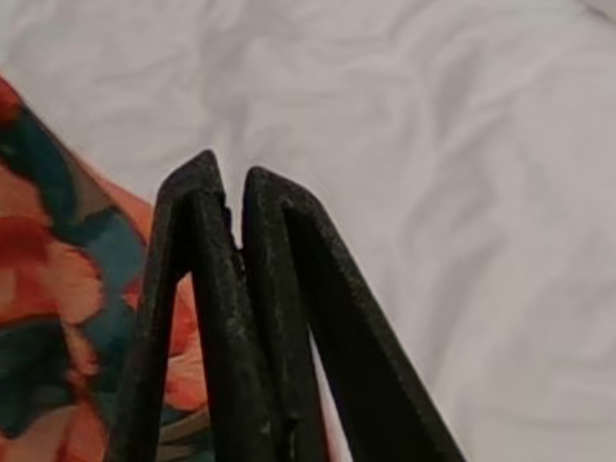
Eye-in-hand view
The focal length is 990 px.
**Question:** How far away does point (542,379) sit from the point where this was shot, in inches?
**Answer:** Estimated at 30.9 inches.

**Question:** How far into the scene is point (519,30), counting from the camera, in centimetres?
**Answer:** 94.0 centimetres.

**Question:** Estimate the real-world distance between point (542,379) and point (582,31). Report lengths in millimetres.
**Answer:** About 345 millimetres apart.

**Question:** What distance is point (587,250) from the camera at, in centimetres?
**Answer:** 84.1 centimetres.

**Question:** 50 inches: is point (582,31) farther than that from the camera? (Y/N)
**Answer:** N.

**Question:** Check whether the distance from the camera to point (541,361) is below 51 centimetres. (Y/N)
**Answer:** N.

